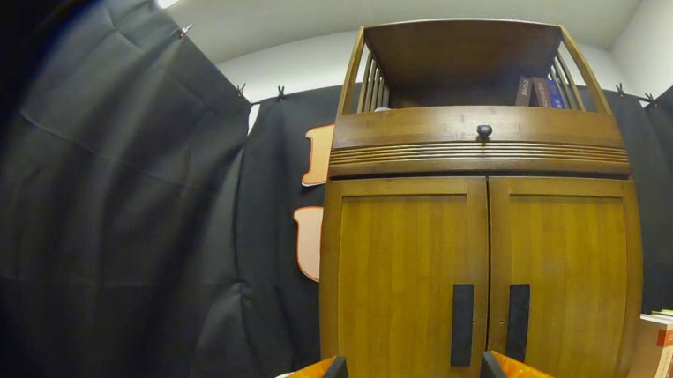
**For this image, is the camera closer to the shoe cabinet at pixel (x=480, y=156) or not, when compared with the spot at pixel (x=482, y=310)?**
Nope.

**Need depth of the spot at pixel (x=278, y=221) from the camera. Use centimetres.**
Around 119.0 centimeters.

**How far into the scene is the spot at pixel (x=567, y=170), counting from the camera, in centimetres?**
Around 35.2 centimeters.

**Which is farther from the spot the photo was taken from, the spot at pixel (x=349, y=69) or the spot at pixel (x=380, y=371)?**
The spot at pixel (x=349, y=69).

**Which is closest to the camera between the spot at pixel (x=289, y=277) and the spot at pixel (x=521, y=135)?**
The spot at pixel (x=521, y=135).

**Measure the spot at pixel (x=289, y=277) to the shoe cabinet at pixel (x=480, y=156), straight line. Use centimetres.**
Around 92.6 centimeters.

**I want to know how far the spot at pixel (x=482, y=310) is from the spot at pixel (x=521, y=135). Use centimetres.**
Around 34.9 centimeters.

